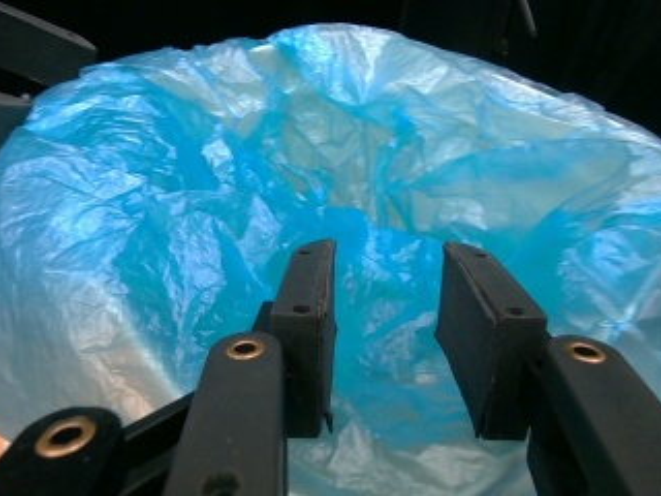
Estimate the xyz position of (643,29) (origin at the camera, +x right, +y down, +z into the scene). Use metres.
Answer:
(1.105, -0.770, 1.520)

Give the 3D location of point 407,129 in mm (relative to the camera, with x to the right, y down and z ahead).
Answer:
(36, -54, 203)

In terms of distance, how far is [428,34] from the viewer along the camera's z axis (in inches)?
52.26

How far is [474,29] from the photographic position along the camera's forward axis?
1.296m

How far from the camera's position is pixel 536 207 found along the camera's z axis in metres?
0.162

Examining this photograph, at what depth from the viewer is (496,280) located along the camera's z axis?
8.3 centimetres

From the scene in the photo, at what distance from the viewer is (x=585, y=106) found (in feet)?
0.535

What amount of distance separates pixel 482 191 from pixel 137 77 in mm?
138

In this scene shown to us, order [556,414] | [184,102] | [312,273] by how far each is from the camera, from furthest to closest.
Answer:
[184,102]
[312,273]
[556,414]

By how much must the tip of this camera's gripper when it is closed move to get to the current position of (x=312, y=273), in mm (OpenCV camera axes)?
(-17, -1, -24)

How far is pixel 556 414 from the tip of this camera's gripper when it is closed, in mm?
56

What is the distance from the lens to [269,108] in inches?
7.84

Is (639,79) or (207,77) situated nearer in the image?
(207,77)

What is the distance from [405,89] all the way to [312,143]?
0.161 feet

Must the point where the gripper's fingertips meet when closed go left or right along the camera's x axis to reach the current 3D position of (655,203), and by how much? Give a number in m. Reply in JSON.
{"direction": "right", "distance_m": 0.077}

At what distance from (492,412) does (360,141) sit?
6.20 inches

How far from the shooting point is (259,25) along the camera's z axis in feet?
4.329

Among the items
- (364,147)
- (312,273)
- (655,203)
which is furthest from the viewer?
(364,147)

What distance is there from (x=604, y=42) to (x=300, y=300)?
6.766ft

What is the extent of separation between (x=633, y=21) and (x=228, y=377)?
2016 millimetres

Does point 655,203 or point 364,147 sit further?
point 364,147

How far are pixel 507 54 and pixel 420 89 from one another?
140.9 cm

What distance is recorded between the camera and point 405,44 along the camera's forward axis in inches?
8.08

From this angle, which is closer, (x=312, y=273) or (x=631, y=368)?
(x=631, y=368)

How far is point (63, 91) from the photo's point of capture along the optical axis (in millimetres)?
150

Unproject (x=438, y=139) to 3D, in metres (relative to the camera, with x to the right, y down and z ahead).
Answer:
(0.048, -0.048, 0.196)

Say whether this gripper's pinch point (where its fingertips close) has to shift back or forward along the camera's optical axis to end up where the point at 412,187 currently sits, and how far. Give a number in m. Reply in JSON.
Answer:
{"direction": "forward", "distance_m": 0.090}
